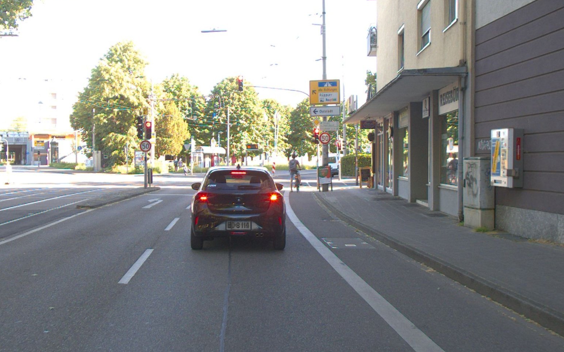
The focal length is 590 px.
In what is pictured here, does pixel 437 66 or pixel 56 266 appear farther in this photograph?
pixel 437 66

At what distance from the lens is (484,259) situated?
8.72 metres

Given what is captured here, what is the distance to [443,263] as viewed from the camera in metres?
8.80

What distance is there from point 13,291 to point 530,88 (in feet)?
29.1

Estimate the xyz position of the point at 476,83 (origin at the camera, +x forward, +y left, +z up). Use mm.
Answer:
(12717, -4131, 1879)

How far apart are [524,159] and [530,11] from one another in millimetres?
2497

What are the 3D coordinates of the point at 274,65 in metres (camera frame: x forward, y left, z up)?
(30.34, 0.37, 5.40)

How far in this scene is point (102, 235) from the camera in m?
12.4

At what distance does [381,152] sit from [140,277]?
21.0m

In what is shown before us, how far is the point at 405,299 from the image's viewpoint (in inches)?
272

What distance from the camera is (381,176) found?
27.9 meters

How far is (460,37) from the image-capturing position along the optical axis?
13299 mm

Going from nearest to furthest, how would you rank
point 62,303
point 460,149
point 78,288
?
point 62,303 < point 78,288 < point 460,149

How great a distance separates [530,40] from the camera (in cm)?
1060

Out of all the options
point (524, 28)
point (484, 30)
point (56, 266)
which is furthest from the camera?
point (484, 30)

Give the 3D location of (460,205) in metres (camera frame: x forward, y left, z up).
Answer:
(13.17, -3.92, -0.62)

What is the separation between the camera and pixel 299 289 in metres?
7.34

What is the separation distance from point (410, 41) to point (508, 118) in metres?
9.06

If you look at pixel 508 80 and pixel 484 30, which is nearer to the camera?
pixel 508 80

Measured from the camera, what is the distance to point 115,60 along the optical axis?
69912 millimetres

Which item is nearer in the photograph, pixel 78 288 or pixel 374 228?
pixel 78 288

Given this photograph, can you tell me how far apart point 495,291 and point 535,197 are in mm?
4040

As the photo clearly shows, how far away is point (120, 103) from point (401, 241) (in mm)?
64023
